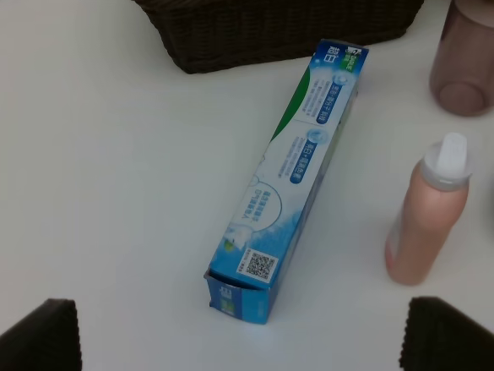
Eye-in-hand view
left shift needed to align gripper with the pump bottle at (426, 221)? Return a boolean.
False
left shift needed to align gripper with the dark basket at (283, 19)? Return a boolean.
False
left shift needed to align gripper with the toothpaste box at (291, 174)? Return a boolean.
False
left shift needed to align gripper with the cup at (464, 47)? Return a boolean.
False
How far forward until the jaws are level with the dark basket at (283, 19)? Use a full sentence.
The gripper's remaining advance to be level with the dark basket at (283, 19) is 37.9 centimeters.
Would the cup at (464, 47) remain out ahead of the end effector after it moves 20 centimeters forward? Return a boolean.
True
